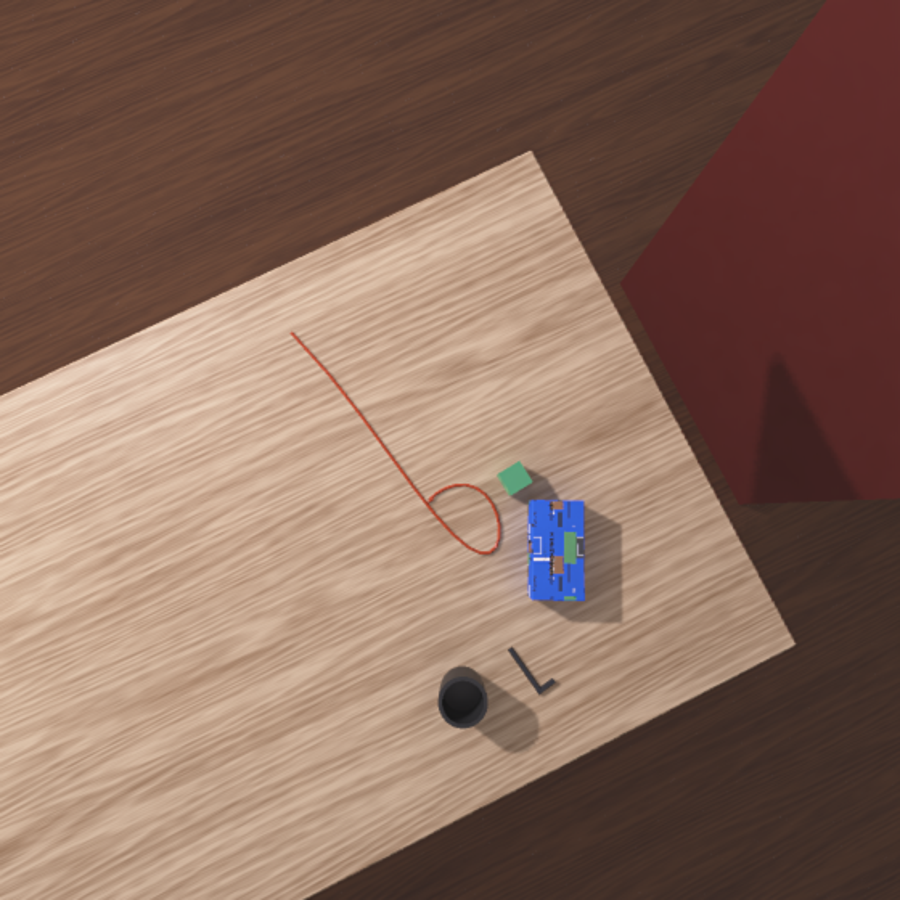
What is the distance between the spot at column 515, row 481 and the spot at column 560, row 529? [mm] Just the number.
58
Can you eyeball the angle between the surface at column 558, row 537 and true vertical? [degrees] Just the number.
90
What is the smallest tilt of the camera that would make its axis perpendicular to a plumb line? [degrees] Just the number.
84
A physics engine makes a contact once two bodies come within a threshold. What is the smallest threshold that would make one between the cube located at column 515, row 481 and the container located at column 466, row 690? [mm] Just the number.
160
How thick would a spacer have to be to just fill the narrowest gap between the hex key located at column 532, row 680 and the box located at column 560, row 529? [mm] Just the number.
48
